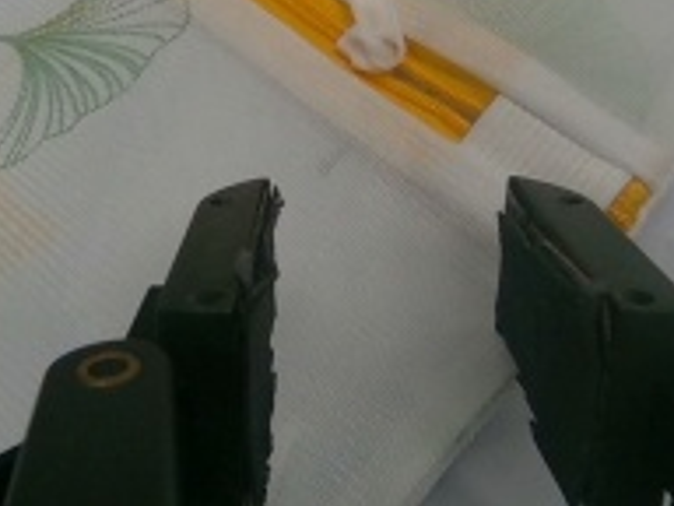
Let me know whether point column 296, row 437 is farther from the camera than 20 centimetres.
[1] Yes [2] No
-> [2] No
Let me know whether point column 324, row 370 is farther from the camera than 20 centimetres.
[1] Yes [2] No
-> [2] No
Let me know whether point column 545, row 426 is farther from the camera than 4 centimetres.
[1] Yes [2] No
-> [1] Yes
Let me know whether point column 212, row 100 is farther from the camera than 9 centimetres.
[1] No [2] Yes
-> [2] Yes
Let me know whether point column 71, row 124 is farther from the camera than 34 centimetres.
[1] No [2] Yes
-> [1] No
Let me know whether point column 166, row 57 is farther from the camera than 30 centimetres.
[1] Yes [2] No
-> [2] No
